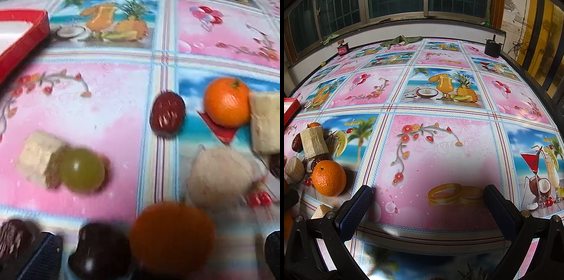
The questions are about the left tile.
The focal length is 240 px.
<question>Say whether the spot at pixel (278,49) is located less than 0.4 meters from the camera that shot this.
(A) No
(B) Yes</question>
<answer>(B) Yes</answer>
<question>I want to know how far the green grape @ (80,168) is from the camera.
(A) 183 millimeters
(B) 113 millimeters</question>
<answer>(B) 113 millimeters</answer>
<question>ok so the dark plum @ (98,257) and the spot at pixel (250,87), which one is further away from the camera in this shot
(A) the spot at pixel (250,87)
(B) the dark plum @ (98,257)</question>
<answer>(A) the spot at pixel (250,87)</answer>
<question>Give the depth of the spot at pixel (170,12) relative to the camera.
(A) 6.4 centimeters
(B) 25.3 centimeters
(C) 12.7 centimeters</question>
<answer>(B) 25.3 centimeters</answer>
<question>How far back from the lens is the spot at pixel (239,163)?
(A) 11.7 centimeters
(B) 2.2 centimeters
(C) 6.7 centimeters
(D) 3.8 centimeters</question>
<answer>(A) 11.7 centimeters</answer>
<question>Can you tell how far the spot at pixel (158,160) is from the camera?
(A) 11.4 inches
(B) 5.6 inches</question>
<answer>(B) 5.6 inches</answer>
